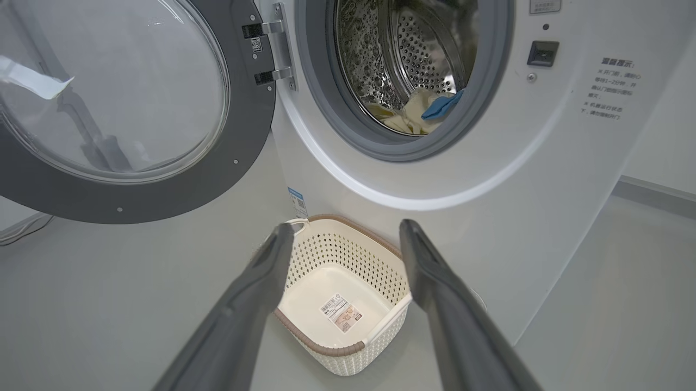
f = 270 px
[request] Please give distance of the surface at (x=261, y=84) from the door @ (x=136, y=201).
[reply] About 0.309 m.
[request] If you stretched a string from the surface at (x=124, y=210) straight to the surface at (x=294, y=206), how long would it be?
[reply] About 0.387 m, straight-line.
[request] I want to know how far the door @ (x=136, y=201) is from the camera.
[reply] 0.474 m or so.
[request] Distance from camera: which is greater, the surface at (x=124, y=210) or the surface at (x=294, y=206)?
[reply] The surface at (x=294, y=206) is more distant.
